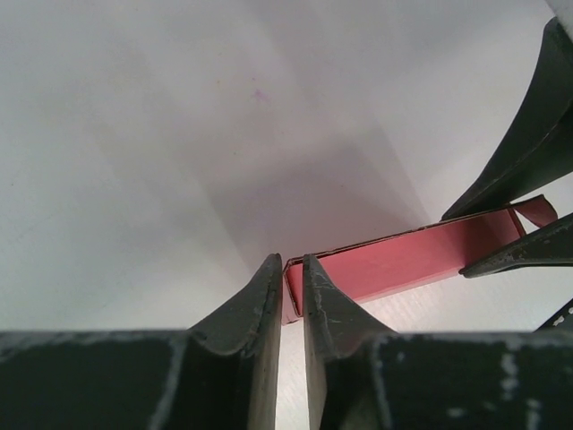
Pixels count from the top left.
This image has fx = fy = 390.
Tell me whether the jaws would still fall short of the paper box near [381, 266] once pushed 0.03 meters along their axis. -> no
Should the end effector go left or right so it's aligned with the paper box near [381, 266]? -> right
